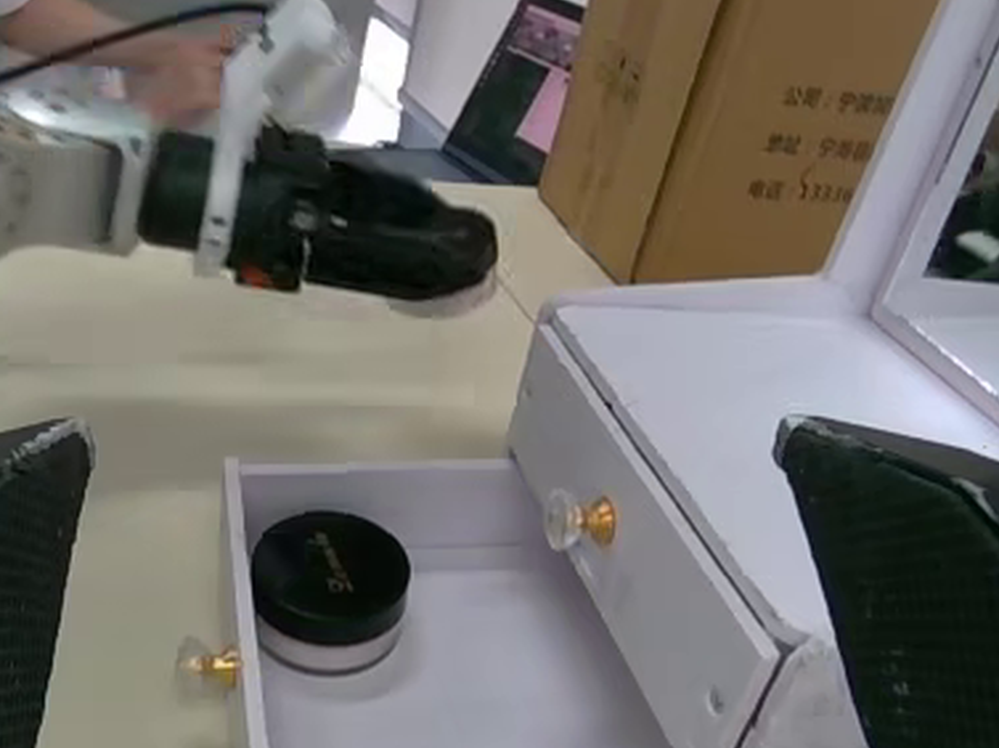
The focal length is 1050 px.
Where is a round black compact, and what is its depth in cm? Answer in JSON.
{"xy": [332, 576], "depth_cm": 33.5}
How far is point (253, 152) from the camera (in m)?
0.39
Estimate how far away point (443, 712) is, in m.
0.33
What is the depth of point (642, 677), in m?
0.28
